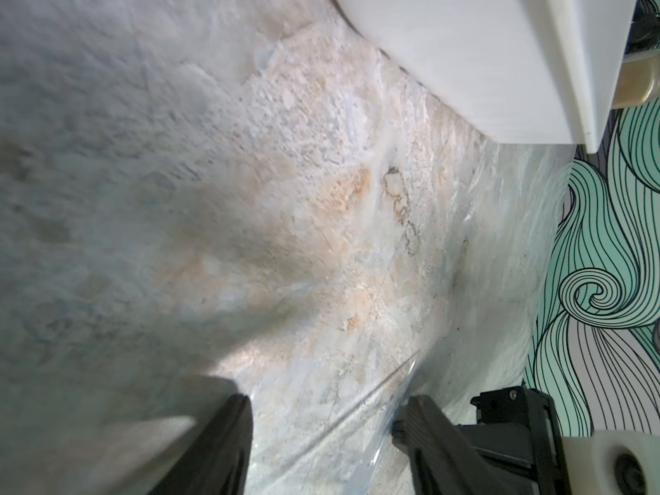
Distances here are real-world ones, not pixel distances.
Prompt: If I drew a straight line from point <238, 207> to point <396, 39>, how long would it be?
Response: Straight line: 7.8 cm.

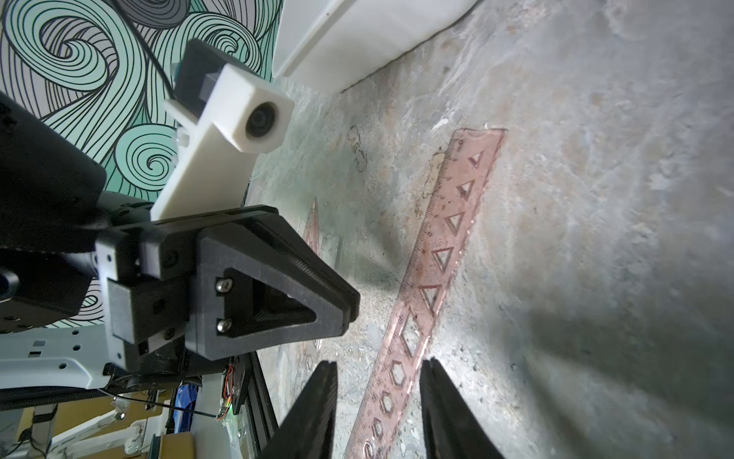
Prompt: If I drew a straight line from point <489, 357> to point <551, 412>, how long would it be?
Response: Straight line: 2.4 cm.

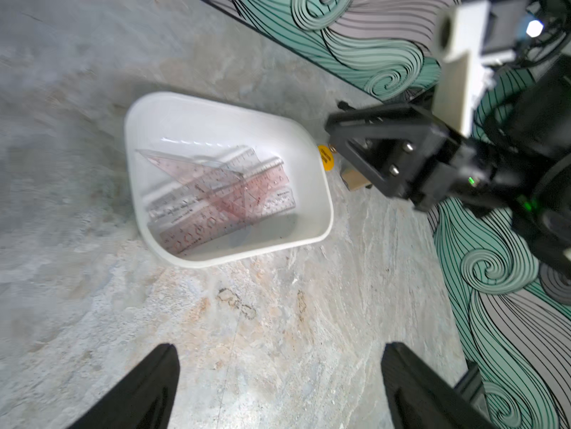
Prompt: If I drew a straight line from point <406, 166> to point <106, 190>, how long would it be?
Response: Straight line: 29.0 cm.

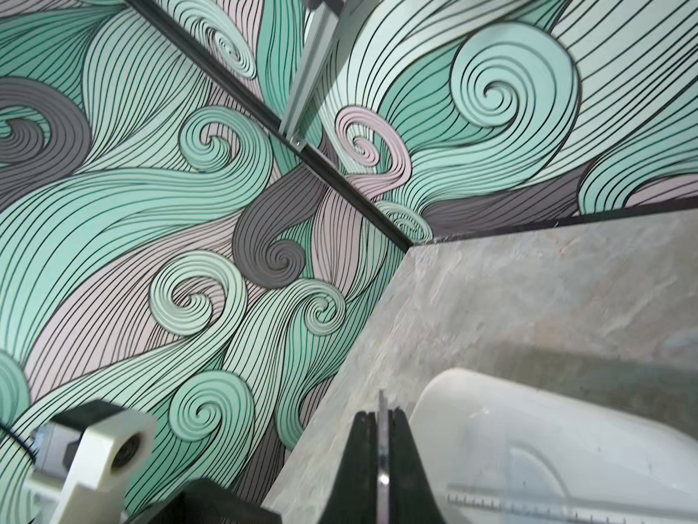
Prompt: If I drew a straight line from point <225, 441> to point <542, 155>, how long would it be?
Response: Straight line: 74.4 cm.

